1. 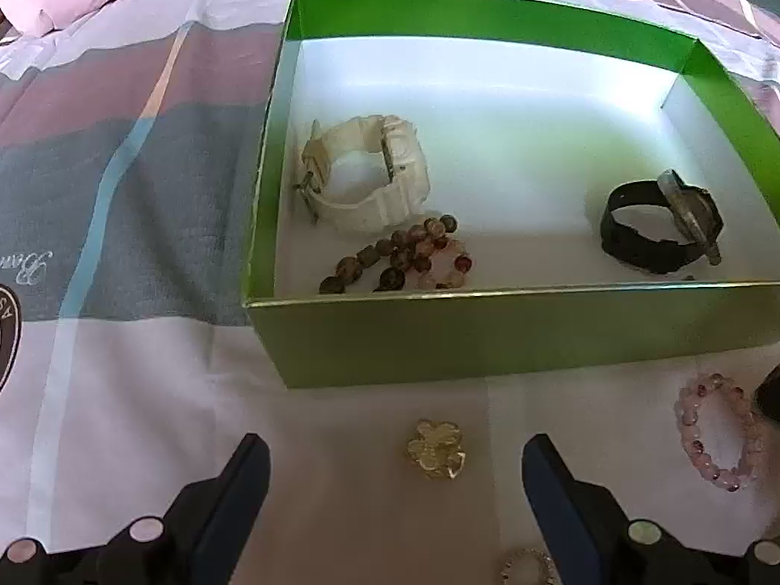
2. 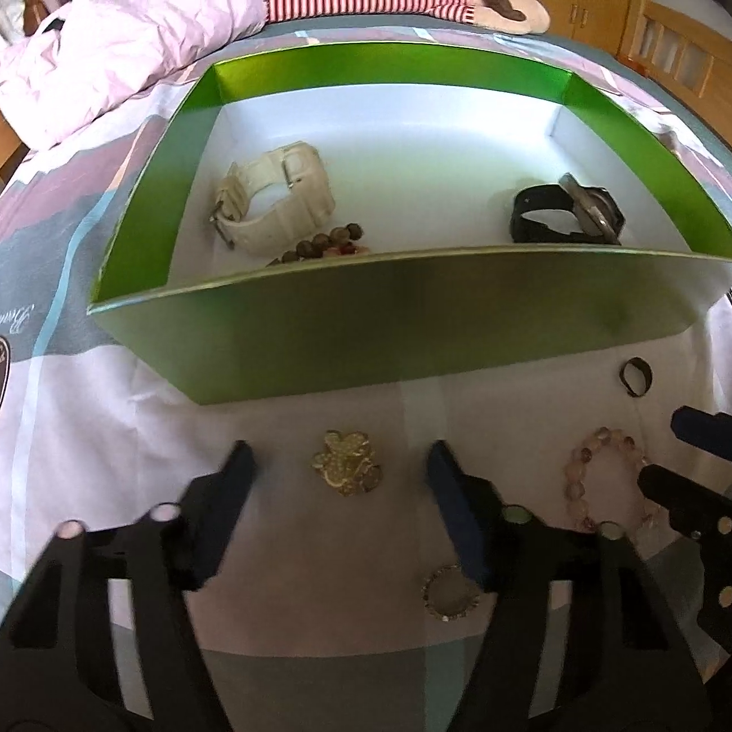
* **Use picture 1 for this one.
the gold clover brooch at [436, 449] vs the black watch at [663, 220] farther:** the black watch
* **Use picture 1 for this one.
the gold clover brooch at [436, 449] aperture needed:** 23 mm
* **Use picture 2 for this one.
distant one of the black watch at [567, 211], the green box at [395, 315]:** the black watch
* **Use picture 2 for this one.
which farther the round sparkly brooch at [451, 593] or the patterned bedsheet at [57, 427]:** the patterned bedsheet
